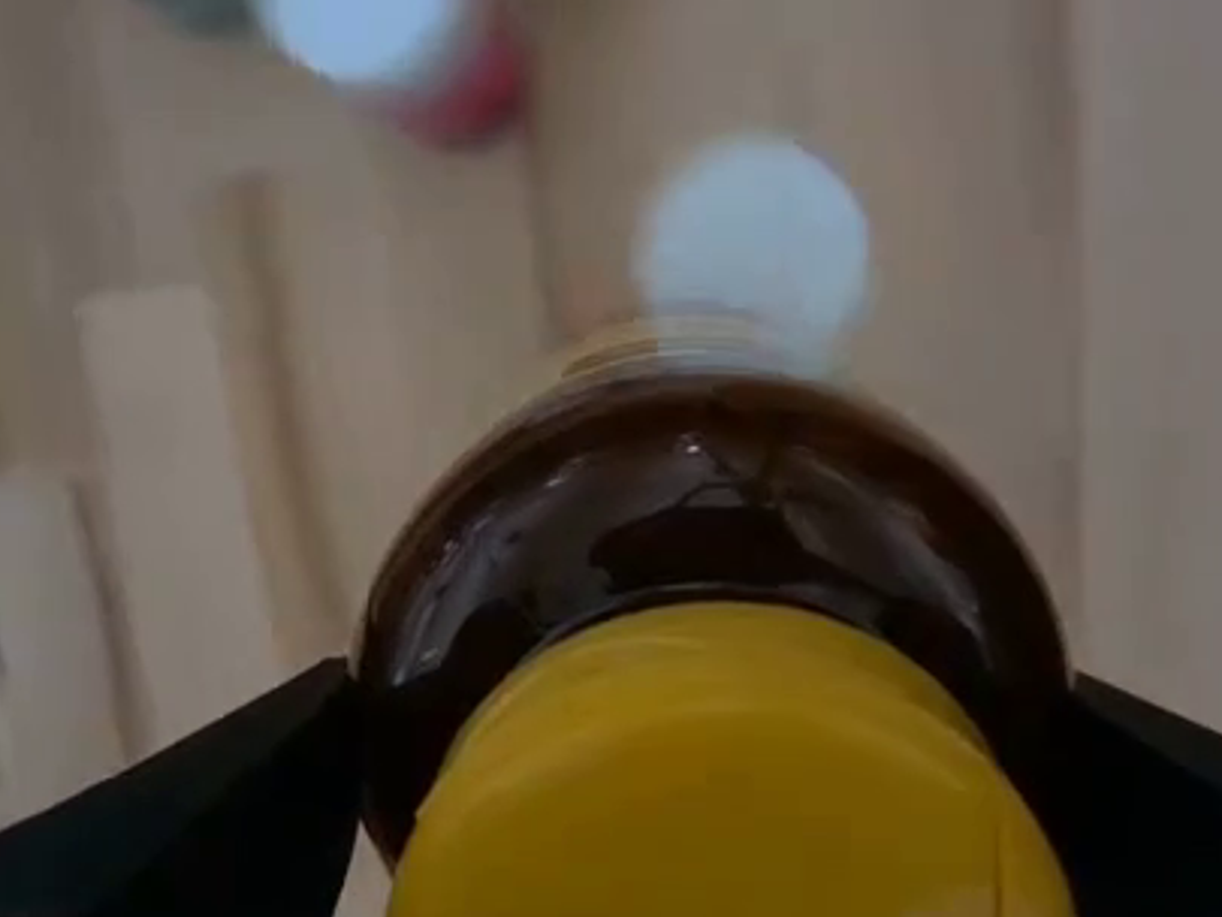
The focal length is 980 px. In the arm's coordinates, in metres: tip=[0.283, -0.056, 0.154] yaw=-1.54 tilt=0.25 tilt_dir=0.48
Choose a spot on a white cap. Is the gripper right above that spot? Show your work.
White cap: pixel (390, 55)
Spot straight below the gripper: (706, 716)
Offset right in the image ≈ -0.062 m
Offset up in the image ≈ 0.102 m
Image right, in the arm's axes = (cos(yaw), sin(yaw)) = (cos(-1.54), sin(-1.54)) = (0.031, -1.000)
Image up, in the arm's axes = (-sin(yaw), cos(yaw)) = (1.000, 0.031)
Move = offset right × image right + offset up × image up = -0.062 × (0.031, -1.000) + 0.102 × (1.000, 0.031) = (0.100, 0.065) m
Target = tip + move = (0.283, -0.056) + (0.100, 0.065) = (0.383, 0.009) m
Length of the move = √(0.100² + 0.065²) = 0.119 m
Lined up (within 0.02 m)? 0.119 ≥ 0.02, so no
